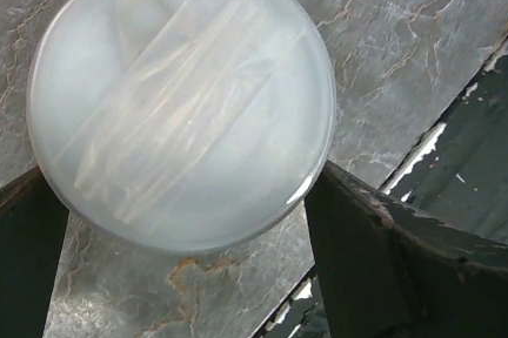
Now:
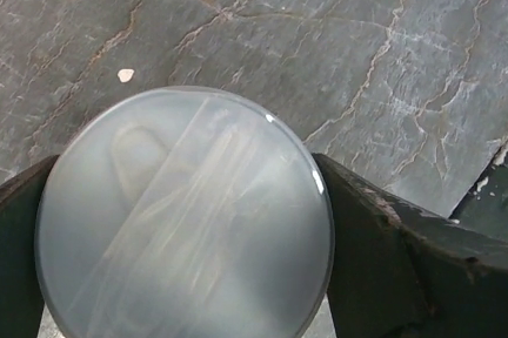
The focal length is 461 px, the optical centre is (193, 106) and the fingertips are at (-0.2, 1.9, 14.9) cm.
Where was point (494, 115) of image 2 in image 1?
[487, 22]
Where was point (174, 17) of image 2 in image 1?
out of view
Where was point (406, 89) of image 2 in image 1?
out of view
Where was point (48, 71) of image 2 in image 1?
out of view
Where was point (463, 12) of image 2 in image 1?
out of view
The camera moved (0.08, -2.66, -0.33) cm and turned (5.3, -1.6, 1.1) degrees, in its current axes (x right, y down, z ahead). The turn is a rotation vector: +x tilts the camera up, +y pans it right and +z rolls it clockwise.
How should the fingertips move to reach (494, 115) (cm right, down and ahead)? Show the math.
Match in image 1: (487, 22)
Lens distortion: small
Corrected for the turn = (487, 22) rotated by (-5.3, 1.6, -1.1) degrees = (500, 59)
Disparity in y = 59 − 115 = -56 px
Pixels from centre = 59 − 106 = -47 px
Depth = (focal length × move down − pixels from centre × move ahead) / disparity = (461 × (-2.66) − (-47) × (-0.33)) / (-56) = (-1226.26 − 15.51) / (-56) = -1241.77 / (-56) = 22.2 cm
Right of the camera ≈ 14.7 cm
Down from the camera ≈ 0.5 cm
From the fingertips = (right, down, depth) − fingertips = (14.7, 0.5, 22.2) − (-0.2, 1.9, 14.9) = (14.9, -1.4, 7.3) cm
Between the fingers? no
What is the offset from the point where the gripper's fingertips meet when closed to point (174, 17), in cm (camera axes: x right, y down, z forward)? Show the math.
Match in image 1: out of view, so can't triangulate
Estimated depth ≈ 21.9 cm
Right of the camera = (x − centre x) × depth / focal length = (174 − 193) × 21.9 / 461 = -0.9 cm
Down from the camera = (y − centre y) × depth / focal length = (17 − 106) × 21.9 / 461 = -4.2 cm
From the fingertips = (right, down, depth) − fingertips = (-0.9, -4.2, 21.9) − (-0.2, 1.9, 14.9) = (-0.7, -6.1, 7.0) cm
Between the fingers? no
